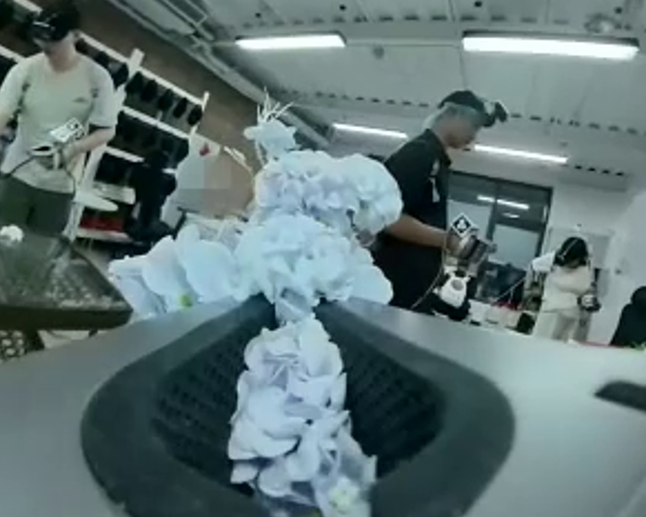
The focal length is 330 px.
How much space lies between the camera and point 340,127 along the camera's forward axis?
4.789 meters

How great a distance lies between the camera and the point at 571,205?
4.525m

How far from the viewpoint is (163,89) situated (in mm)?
2821

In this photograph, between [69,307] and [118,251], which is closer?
[69,307]

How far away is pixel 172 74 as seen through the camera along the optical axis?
3372 mm

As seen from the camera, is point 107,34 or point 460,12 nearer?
point 460,12

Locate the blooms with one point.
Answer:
(296, 302)

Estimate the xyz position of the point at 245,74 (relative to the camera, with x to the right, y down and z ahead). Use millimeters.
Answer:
(-1102, -2586, 4201)

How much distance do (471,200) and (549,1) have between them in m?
3.636

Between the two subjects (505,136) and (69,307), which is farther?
(505,136)

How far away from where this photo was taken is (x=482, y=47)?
195.2cm

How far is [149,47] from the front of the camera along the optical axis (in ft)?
9.785

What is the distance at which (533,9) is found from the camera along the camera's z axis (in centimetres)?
179.4

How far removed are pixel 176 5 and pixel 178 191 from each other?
205.5 centimetres

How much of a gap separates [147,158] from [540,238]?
534.6cm

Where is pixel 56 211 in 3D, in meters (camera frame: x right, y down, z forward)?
(-1.288, -0.134, 1.366)

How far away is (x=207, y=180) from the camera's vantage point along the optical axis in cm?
387.9

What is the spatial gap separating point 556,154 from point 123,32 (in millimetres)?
5523
